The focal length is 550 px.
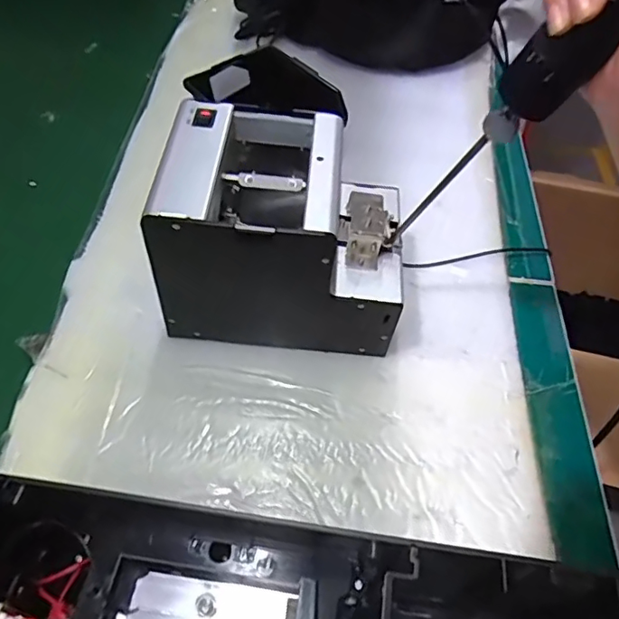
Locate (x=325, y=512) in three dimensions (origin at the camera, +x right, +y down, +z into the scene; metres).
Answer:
(0.011, 0.140, 0.375)

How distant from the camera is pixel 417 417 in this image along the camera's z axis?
422 mm

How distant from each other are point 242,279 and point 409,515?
0.662ft

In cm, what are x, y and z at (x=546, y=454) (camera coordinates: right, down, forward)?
(18.0, 11.0, 41.5)

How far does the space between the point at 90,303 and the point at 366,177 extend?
343 millimetres

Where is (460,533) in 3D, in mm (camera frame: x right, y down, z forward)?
(103, 154, 374)

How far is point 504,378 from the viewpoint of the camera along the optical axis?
446 millimetres

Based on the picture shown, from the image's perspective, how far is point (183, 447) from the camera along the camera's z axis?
0.40 meters

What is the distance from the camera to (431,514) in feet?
1.25

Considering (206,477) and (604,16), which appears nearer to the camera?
(604,16)

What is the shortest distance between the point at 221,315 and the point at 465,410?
205 millimetres

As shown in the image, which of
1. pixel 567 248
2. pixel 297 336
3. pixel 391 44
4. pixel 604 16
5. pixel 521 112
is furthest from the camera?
pixel 567 248

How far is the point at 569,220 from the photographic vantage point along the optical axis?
1.15 metres

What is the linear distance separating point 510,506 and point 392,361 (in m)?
0.14

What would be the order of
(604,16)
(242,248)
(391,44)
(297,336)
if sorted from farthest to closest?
(391,44) → (297,336) → (242,248) → (604,16)

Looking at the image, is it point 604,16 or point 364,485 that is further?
point 364,485

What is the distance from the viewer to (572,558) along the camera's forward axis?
37.4cm

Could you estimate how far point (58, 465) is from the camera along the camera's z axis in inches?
15.20

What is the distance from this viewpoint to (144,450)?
0.40 m

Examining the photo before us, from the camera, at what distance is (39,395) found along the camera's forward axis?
0.41 m

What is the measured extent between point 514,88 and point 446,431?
24.9cm

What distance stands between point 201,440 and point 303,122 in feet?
0.82

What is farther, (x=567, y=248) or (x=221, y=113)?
(x=567, y=248)
